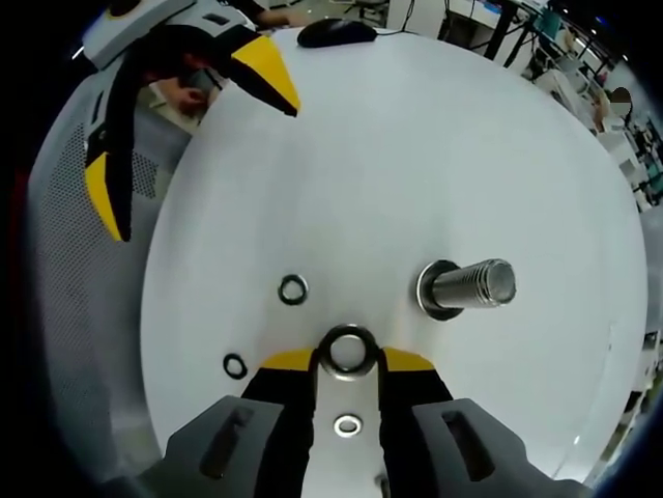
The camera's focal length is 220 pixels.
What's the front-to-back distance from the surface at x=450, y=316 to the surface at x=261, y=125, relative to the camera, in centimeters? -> 5.0 cm
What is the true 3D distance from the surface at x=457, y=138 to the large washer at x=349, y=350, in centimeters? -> 19.1 cm
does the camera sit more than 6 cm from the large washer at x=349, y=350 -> yes
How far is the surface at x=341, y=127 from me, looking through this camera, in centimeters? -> 15.9 cm
